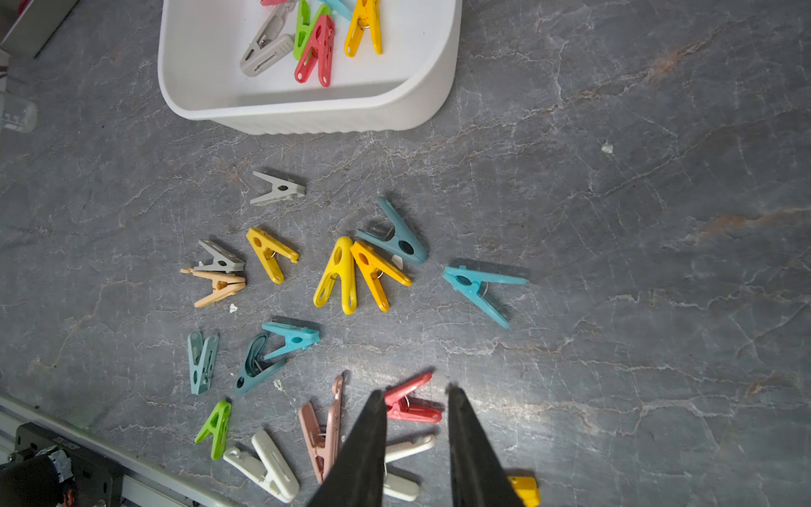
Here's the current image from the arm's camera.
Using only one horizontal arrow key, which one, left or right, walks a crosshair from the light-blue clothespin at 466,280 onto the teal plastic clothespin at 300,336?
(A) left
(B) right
(A) left
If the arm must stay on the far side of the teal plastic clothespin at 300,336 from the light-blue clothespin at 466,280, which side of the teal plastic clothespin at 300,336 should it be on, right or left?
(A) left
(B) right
(A) left
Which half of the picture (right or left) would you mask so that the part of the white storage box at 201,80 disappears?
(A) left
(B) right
(A) left
